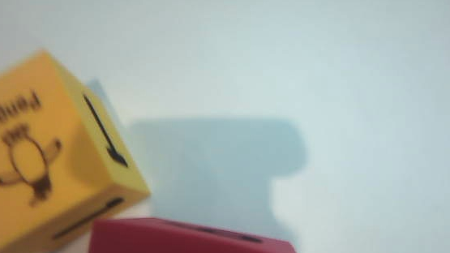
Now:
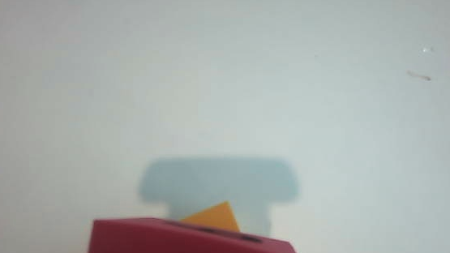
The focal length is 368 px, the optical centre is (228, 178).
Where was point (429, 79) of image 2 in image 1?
out of view
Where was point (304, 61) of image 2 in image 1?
out of view
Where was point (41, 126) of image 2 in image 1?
out of view
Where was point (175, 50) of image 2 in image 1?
out of view
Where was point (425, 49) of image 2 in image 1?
out of view
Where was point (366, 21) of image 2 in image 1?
out of view
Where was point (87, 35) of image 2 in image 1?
out of view
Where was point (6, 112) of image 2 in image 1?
out of view
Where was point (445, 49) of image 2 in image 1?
out of view
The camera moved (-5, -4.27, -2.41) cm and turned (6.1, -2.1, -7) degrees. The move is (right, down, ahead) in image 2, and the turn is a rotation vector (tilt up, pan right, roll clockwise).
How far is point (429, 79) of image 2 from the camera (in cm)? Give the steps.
In image 1: out of view, so can't triangulate
Estimated depth ≈ 21.4 cm
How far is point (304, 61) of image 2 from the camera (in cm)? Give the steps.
In image 1: out of view, so can't triangulate
Estimated depth ≈ 22.1 cm
